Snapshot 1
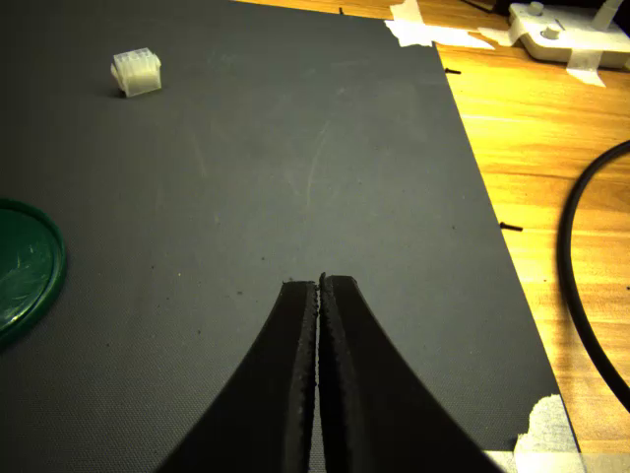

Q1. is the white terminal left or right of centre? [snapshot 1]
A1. left

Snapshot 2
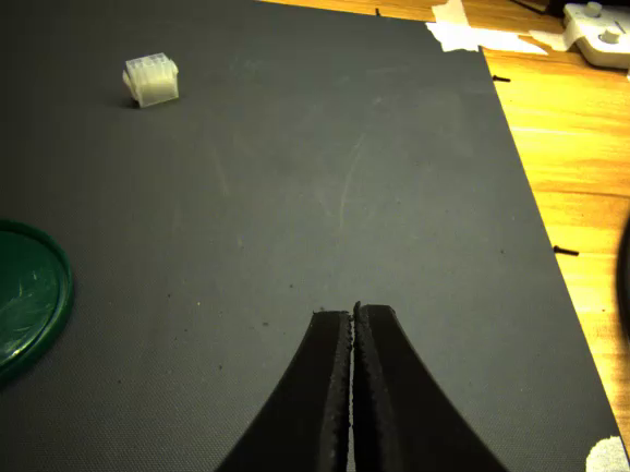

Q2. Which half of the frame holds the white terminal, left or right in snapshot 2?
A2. left

